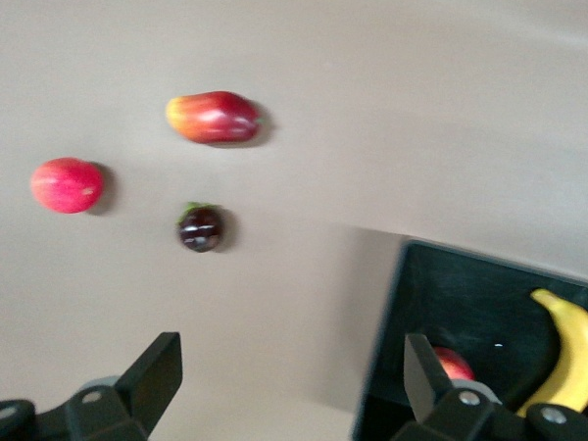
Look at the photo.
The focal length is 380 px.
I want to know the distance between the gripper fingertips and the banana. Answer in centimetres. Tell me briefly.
42.8 centimeters from the fingertips.
